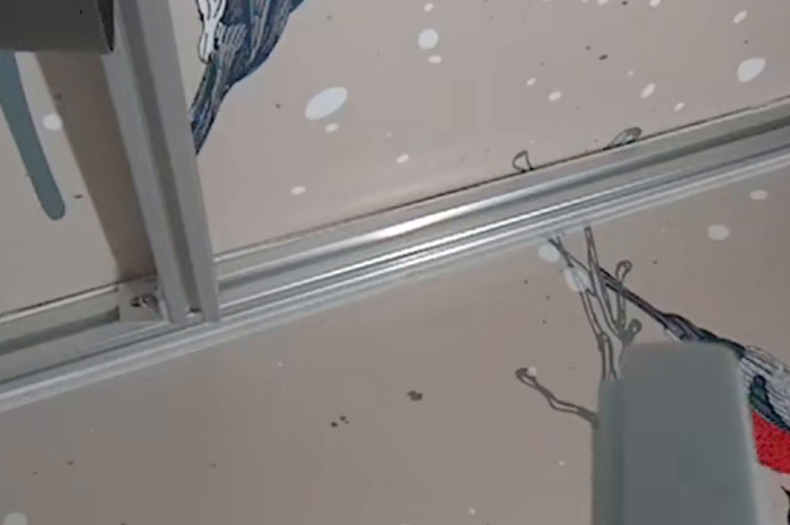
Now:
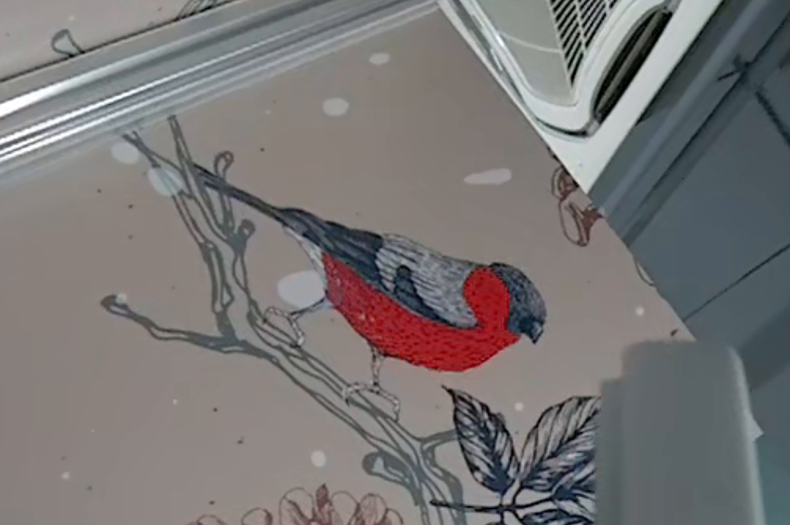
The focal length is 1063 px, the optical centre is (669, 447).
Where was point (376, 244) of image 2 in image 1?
[739, 353]
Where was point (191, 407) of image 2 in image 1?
[572, 471]
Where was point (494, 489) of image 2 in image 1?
out of view
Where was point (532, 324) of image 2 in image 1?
out of view
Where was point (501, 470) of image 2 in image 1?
out of view
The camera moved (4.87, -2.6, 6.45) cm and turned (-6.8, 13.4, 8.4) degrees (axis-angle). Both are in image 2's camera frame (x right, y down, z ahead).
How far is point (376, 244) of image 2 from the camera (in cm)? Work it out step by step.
Same point in image 1: (739, 353)
Lens distortion: small, but non-square pixels can throw off triangulation
Estimated depth ≈ 74.1 cm
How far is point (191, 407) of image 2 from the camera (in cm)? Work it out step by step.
Same point in image 1: (572, 471)
Lens distortion: small
Without the rotation = (572, 471) rotated by (6.8, -13.4, -8.4) degrees = (306, 376)
Shift in x = 306 - 191 = 115 px
Pixels from centre = 306 - 669 = -363 px
Depth = (focal length · move right - pixels from centre · move ahead) / shift = (1063 · 4.87 - (-363) · 6.45) / 115 = (5176.81 - (-2341.35)) / 115 = 7518.16 / 115 = 65.4 cm
